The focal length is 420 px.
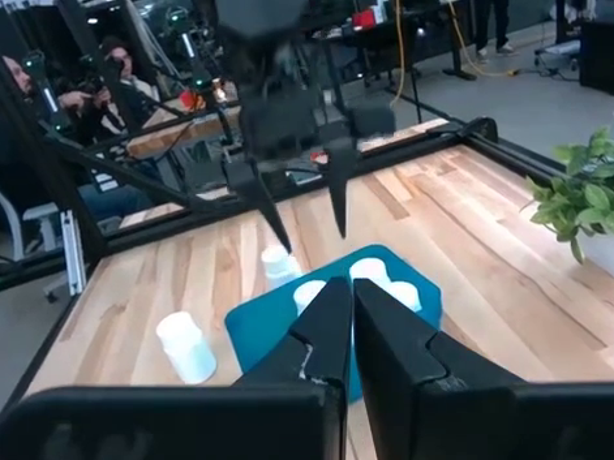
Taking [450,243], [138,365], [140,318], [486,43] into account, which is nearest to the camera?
[138,365]

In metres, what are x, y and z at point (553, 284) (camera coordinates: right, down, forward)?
(0.256, 0.057, 0.431)

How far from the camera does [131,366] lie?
0.51 metres

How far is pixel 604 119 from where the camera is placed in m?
2.64

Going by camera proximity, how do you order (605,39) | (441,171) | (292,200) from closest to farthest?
(441,171) → (292,200) → (605,39)

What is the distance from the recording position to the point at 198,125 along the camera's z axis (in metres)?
1.73

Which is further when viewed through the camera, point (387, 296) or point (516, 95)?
point (516, 95)

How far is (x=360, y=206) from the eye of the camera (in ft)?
2.32

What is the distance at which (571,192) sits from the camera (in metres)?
0.41

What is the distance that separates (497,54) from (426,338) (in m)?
5.46

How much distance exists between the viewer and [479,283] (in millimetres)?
466

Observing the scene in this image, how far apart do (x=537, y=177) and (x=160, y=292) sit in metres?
0.58

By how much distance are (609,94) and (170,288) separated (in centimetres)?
351.6

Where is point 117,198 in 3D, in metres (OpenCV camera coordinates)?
(-0.823, -0.138, 1.868)

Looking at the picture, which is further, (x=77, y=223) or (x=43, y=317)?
(x=43, y=317)

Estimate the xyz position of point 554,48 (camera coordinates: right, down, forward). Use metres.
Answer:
(2.226, -1.628, 3.709)

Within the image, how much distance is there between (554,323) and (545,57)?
4266mm

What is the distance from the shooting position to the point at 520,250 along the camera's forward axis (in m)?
0.49

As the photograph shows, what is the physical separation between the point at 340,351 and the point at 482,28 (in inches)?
211.30

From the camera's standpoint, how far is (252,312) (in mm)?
437

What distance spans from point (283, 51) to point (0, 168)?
2346mm

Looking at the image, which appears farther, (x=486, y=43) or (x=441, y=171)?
(x=486, y=43)

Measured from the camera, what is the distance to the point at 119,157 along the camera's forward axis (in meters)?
1.76
